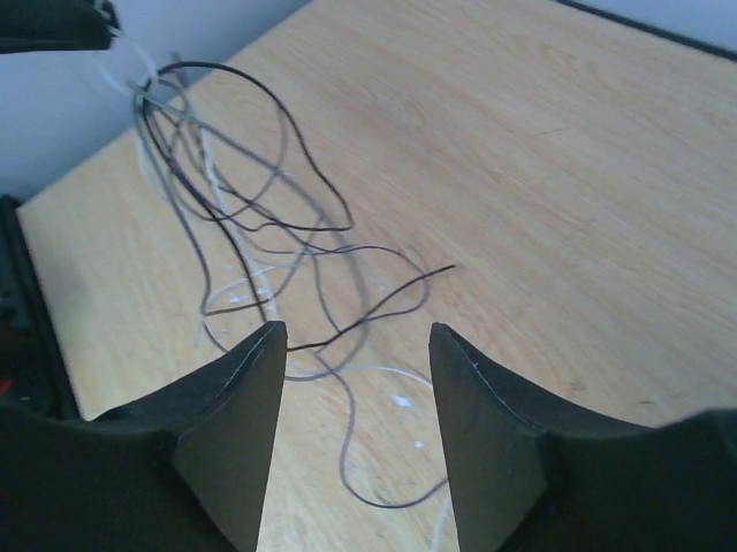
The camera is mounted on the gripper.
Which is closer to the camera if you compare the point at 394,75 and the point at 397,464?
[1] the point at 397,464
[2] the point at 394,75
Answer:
[1] the point at 397,464
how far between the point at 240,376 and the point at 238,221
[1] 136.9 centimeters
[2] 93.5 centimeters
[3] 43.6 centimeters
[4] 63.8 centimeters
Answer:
[3] 43.6 centimeters
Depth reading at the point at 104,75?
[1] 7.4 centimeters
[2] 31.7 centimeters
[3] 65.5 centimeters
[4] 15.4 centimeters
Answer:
[3] 65.5 centimeters
